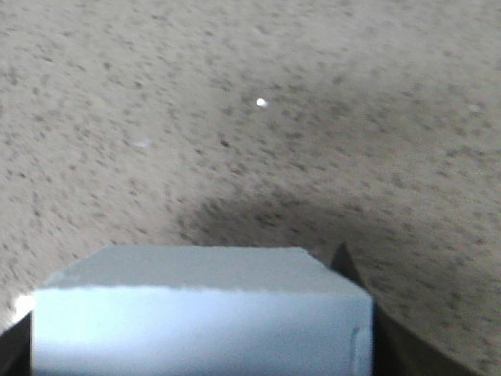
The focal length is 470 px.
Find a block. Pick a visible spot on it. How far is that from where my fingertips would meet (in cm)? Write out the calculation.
Where the fingertips would meet: at (201, 317), depth ≈ 11.7 cm
Block: at (154, 337), depth ≈ 8.4 cm
Forward = object depth − fingertip depth = 8.4 − 11.7 = -3.3 cm
Right of the fingertips ≈ -0.9 cm
Down from the fingertips ≈ -0.5 cm
Distance = √(forward² + right² + down²) = √((-3.3)² + (-0.9)² + (-0.5)²) = 3.5 cm
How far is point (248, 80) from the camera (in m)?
0.199
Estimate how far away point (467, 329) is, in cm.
17.9
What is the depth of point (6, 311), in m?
0.198
